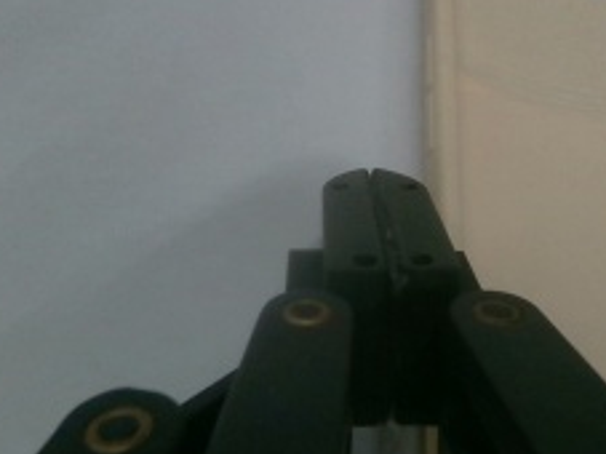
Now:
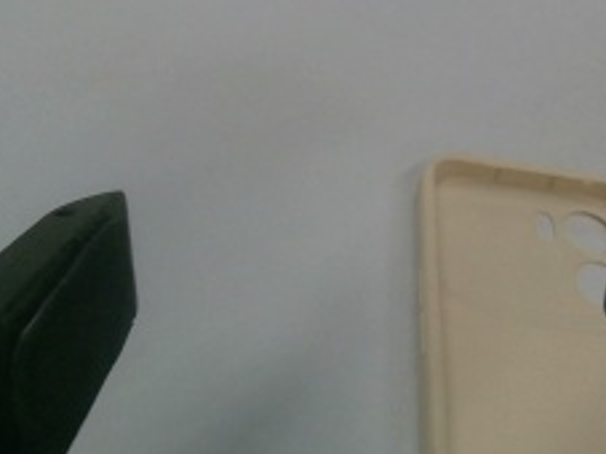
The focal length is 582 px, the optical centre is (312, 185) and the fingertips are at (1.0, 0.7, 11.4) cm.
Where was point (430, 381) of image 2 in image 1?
[442, 181]
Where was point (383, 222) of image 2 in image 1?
out of view
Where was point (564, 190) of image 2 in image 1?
out of view
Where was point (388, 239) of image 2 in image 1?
out of view
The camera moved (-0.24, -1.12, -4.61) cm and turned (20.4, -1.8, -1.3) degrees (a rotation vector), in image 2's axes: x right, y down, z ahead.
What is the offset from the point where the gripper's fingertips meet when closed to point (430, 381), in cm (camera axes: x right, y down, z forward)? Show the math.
Match in image 1: (442, 181)
Lens distortion: small
Without the rotation = (442, 181) rotated by (-20.4, 1.8, 1.3) degrees = (468, 401)
Disparity in x = 468 − 430 = 38 px
Pixels from centre = 468 − 312 = 156 px
Depth = (focal length × move right − pixels from centre × move ahead) / disparity = (582 × (-0.24) − 156 × (-4.61)) / 38 = (-139.68 − (-719.16)) / 38 = 579.48 / 38 = 15.2 cm
Right of the camera = (x − centre x) × depth / focal length = (430 − 312) × 15.2 / 582 = 3.1 cm
Down from the camera = (y − centre y) × depth / focal length = (381 − 185) × 15.2 / 582 = 5.1 cm
Offset = (right, down, depth) − fingertips = (3.1, 5.1, 15.2) − (1.0, 0.7, 11.4) = (2.1, 4.4, 3.8) cm
Between the fingers? no
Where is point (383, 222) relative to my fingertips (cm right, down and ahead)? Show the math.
Match in image 1: out of view, so can't triangulate
Depth by eye ≈ 19.6 cm
Right of the camera = (x − centre x) × depth / focal length = (383 − 312) × 19.6 / 582 = 2.4 cm
Down from the camera = (y − centre y) × depth / focal length = (222 − 185) × 19.6 / 582 = 1.2 cm
Offset = (right, down, depth) − fingertips = (2.4, 1.2, 19.6) − (1.0, 0.7, 11.4) = (1.4, 0.5, 8.2) cm
Between the fingers? no
